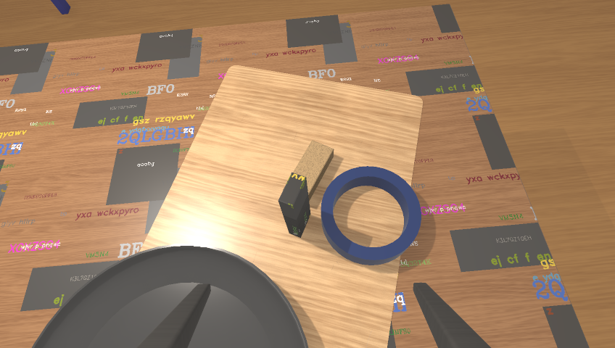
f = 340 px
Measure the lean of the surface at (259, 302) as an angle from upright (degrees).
66 deg
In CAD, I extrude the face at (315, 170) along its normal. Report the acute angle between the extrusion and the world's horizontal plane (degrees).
90 deg
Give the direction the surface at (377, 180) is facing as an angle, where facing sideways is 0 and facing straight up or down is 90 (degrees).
2 deg
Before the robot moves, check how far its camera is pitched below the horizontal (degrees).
63 deg
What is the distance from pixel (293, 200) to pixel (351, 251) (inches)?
4 in
